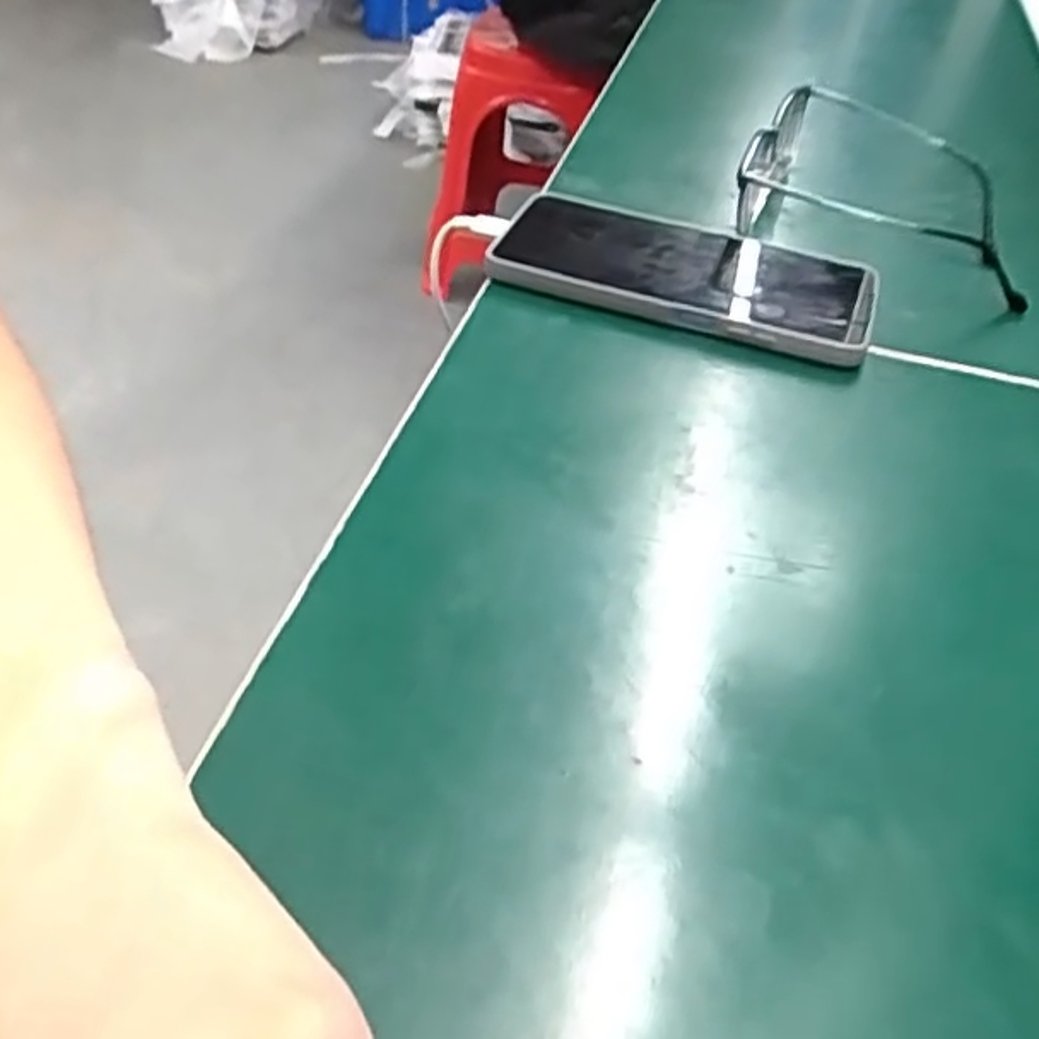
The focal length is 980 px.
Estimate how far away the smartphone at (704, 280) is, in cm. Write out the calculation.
Edge pixels: (500, 235), (872, 327)
Actual size across the line of sight ≈ 17.2 cm
Size in pixels = √((872 - 500)² + (327 - 235)²) = 383 px
Distance = focal length × actual size / size in pixels = 980 × 17.2 / 383 = 44.0 cm
